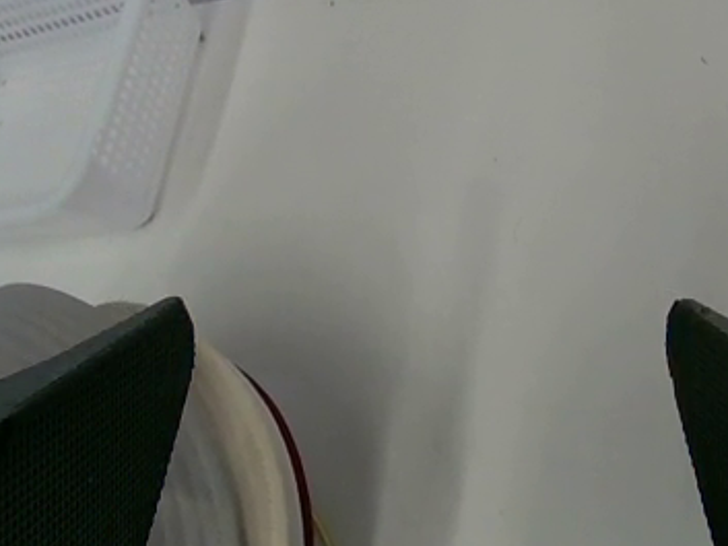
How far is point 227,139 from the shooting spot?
0.624 metres

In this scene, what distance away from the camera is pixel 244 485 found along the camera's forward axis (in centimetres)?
31.5

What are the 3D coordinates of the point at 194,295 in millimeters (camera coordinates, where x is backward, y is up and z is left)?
(-579, -15, 117)

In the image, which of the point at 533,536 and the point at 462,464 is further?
the point at 462,464

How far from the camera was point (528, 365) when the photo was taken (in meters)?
0.434

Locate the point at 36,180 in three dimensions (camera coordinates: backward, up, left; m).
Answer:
(-0.722, 0.082, 0.283)

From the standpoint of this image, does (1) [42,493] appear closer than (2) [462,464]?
Yes

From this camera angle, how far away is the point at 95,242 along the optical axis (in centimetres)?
65.7

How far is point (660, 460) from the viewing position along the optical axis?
0.382 meters

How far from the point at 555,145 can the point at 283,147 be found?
8.20 inches

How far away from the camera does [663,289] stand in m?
0.410

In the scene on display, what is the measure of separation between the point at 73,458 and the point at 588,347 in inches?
13.80

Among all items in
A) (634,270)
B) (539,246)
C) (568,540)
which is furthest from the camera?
(539,246)

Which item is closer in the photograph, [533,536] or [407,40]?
[533,536]

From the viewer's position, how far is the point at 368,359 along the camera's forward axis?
0.488 m

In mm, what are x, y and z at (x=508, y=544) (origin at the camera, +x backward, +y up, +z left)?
(-406, -135, -73)

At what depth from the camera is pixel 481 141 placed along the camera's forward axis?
0.503 metres

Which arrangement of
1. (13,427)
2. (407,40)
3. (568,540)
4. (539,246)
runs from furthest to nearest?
(407,40), (539,246), (568,540), (13,427)

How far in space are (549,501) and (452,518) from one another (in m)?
0.053

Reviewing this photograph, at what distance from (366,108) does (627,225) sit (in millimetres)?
214

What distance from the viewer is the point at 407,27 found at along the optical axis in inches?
22.49

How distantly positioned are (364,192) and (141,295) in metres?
0.190

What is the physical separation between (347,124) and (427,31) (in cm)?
8.7
